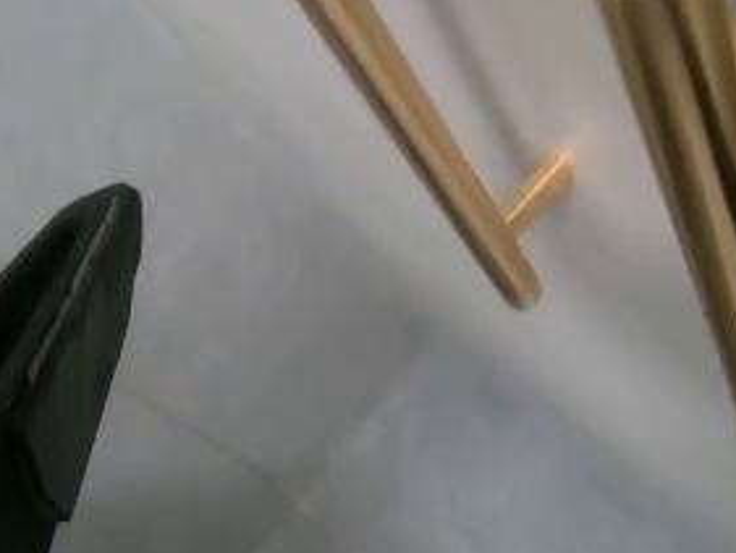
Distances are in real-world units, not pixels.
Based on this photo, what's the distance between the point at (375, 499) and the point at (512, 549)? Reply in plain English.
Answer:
161 mm
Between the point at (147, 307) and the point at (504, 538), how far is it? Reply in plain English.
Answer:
362 mm or so.
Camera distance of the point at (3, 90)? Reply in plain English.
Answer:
The camera is 566 mm from the point at (3, 90).
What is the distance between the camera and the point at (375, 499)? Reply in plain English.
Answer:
It's roughly 852 mm from the lens.
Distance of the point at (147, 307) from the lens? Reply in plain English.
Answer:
Estimated at 705 mm.
